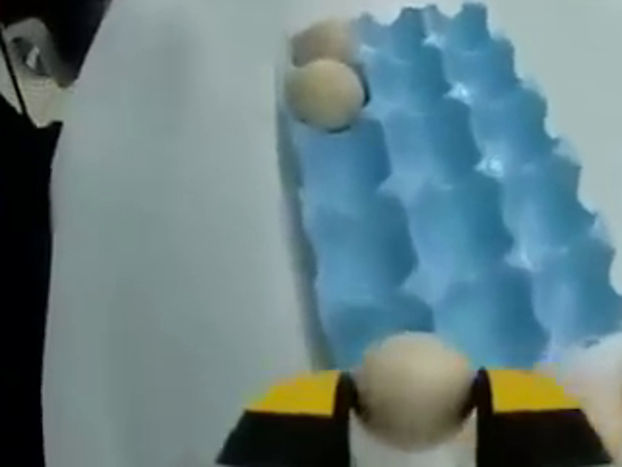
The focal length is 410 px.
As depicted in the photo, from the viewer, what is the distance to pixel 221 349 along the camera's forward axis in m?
0.213

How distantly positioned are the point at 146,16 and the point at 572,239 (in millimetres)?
426

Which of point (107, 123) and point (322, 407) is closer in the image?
point (322, 407)

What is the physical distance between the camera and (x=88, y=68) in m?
0.345

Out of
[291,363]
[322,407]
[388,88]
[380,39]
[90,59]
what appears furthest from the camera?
[90,59]

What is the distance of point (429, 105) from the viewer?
212 millimetres

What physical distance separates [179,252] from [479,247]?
171mm

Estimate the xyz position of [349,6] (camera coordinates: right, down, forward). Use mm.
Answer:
(25, -187, 301)

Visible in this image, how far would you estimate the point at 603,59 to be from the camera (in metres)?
0.235

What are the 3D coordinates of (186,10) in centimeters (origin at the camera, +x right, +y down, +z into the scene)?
(-13.4, -20.9, 34.6)

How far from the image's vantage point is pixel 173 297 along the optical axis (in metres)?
0.230

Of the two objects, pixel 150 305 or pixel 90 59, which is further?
pixel 90 59

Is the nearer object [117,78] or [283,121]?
[283,121]

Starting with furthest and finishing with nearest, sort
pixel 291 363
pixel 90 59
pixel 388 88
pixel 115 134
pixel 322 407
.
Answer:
pixel 90 59 → pixel 115 134 → pixel 388 88 → pixel 291 363 → pixel 322 407

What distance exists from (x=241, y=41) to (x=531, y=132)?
0.237m

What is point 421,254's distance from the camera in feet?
0.571

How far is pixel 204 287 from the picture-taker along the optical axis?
0.749 feet

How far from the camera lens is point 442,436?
97 millimetres

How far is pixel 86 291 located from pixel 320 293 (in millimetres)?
171

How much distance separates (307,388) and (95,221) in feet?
0.747

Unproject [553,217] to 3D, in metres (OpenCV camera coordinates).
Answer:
(0.121, -0.006, 0.180)

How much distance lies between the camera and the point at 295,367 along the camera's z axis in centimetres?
20.1

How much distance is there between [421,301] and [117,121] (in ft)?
0.896
